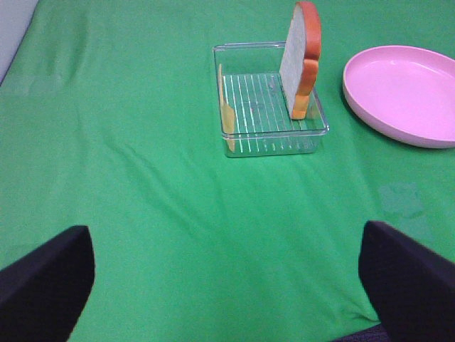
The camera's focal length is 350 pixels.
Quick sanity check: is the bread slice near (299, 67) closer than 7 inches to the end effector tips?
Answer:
No
